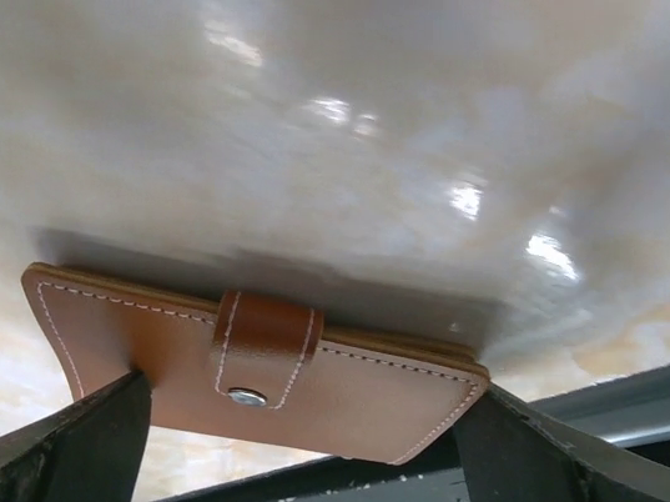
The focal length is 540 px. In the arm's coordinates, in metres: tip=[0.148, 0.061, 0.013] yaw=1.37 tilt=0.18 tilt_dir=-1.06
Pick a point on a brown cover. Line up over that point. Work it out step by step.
Brown cover: pixel (367, 392)
Where the gripper would land: (300, 377)
Error right in the image ≈ 0.018 m
Error up in the image ≈ 0.012 m (as if seen from straight overhead; perspective puts the point's pixel below the landing spot)
Image right, in the arm's axes = (cos(yaw), sin(yaw)) = (cos(1.37), sin(1.37)) = (0.199, 0.980)
Image up, in the arm's axes = (-sin(yaw), cos(yaw)) = (-0.980, 0.199)
Move = error right × image right + error up × image up = 0.018 × (0.199, 0.980) + 0.012 × (-0.980, 0.199) = (-0.008, 0.020) m
Target = tip + move = (0.148, 0.061) + (-0.008, 0.020) = (0.140, 0.081) m
Length of the move = √((-0.008)² + 0.020²) = 0.022 m
Lined up to begin with (within 0.02 m)? 0.022 ≥ 0.02, so no
